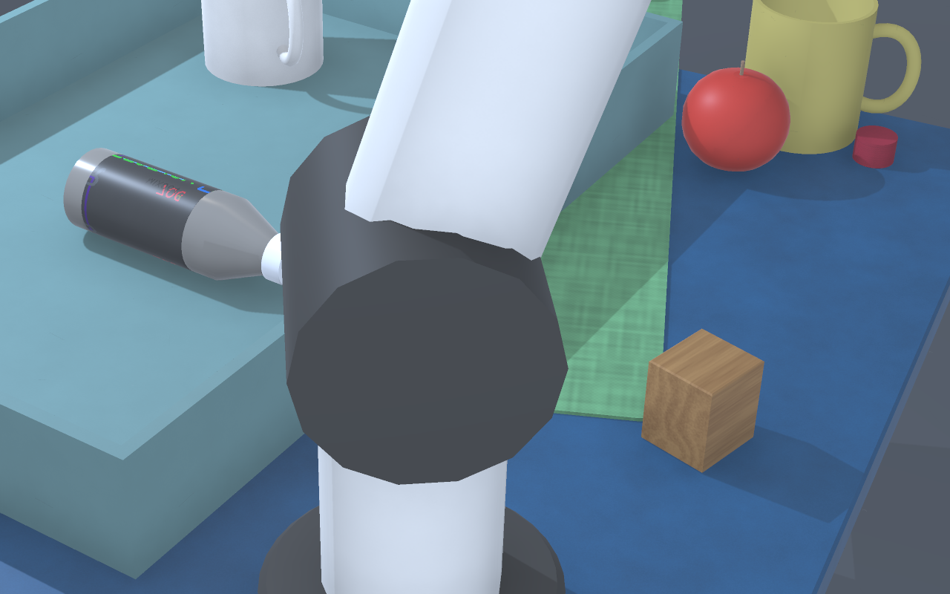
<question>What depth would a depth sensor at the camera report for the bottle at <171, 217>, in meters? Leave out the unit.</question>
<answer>1.051</answer>
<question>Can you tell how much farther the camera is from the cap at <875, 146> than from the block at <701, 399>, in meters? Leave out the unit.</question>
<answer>0.304</answer>
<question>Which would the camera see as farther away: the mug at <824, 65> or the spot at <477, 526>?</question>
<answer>mug at <824, 65></answer>
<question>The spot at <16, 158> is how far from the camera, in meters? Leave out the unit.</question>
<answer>1.194</answer>
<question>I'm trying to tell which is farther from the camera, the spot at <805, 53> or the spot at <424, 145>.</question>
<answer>spot at <805, 53></answer>
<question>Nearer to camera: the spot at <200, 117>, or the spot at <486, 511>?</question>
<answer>spot at <486, 511></answer>
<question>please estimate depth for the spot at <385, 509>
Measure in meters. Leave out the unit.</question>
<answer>0.738</answer>
